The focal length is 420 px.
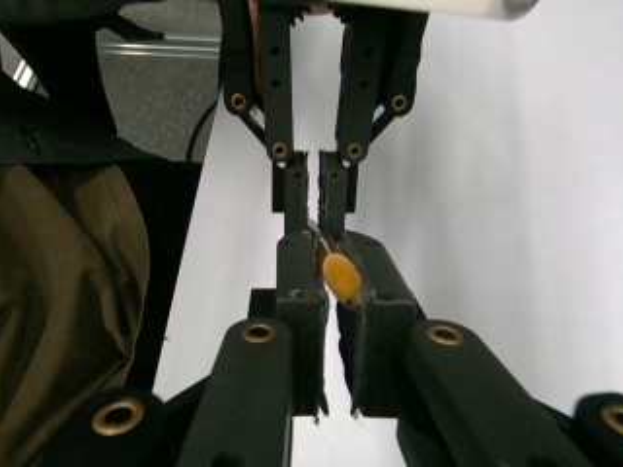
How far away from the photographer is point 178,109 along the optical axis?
3.886 feet

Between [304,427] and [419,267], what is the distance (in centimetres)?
11.4

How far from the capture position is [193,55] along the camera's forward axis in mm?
1275

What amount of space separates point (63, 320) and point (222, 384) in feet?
1.039

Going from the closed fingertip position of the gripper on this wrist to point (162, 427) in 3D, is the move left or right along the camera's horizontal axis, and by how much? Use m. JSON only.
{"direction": "left", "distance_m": 0.021}

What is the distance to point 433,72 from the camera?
1.071 feet

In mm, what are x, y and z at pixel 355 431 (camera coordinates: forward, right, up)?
(225, 23, -105)

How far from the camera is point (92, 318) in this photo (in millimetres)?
336

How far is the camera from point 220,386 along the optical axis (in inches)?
2.40

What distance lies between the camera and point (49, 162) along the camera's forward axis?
0.359 m

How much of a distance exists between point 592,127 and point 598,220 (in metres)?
0.073

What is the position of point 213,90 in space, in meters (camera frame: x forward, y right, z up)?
(1.213, -0.287, 0.417)

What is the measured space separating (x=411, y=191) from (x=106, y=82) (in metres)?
1.251

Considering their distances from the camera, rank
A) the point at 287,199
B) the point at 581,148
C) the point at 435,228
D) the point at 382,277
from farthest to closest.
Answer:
the point at 581,148, the point at 435,228, the point at 287,199, the point at 382,277

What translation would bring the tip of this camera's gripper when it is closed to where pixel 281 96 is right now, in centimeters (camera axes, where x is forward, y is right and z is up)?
(3.5, -1.2, 5.5)

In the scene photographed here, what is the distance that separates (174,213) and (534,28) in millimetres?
344

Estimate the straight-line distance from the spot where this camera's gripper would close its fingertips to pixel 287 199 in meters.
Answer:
0.057

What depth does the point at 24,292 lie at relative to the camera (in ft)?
1.004

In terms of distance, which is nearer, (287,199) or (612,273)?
(287,199)

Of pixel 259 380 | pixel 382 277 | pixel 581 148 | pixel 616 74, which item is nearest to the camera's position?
pixel 259 380

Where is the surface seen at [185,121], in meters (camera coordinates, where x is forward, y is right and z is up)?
(1.170, -0.355, 0.315)

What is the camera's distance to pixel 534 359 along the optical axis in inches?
9.40

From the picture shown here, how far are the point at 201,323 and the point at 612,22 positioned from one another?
380mm

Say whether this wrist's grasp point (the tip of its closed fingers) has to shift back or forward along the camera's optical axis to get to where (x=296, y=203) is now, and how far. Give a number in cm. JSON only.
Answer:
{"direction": "forward", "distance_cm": 5.2}

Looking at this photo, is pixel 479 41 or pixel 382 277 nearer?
pixel 382 277

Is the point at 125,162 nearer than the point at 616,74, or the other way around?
the point at 616,74

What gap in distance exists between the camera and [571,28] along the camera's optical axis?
0.340 m
